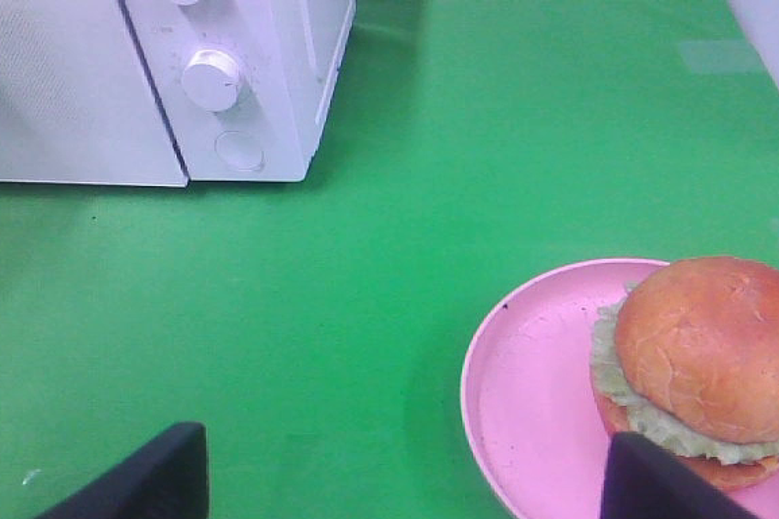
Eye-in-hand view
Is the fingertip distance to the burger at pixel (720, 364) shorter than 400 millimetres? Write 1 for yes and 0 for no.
1

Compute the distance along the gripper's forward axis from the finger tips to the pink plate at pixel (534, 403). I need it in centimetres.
24.7 centimetres

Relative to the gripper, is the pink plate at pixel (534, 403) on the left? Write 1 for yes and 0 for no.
0

